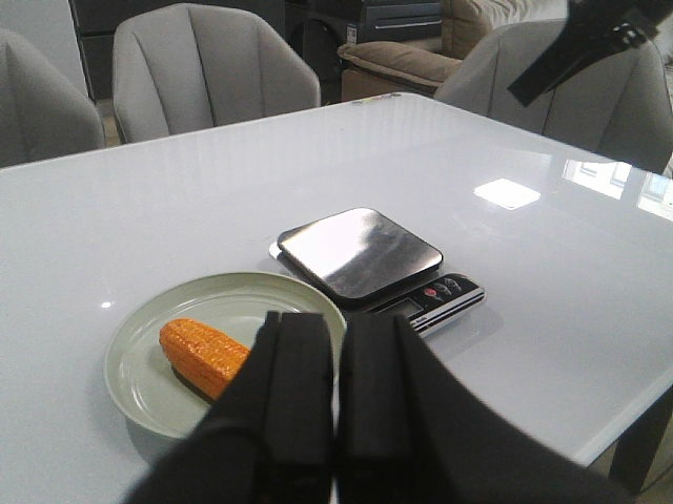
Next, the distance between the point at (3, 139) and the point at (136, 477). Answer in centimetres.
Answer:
It comes to 87.4 cm.
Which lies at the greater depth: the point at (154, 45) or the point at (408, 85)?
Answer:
The point at (408, 85) is further.
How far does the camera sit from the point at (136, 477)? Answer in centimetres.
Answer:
Close to 35.4 cm.
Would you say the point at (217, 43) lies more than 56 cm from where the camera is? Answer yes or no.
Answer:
Yes
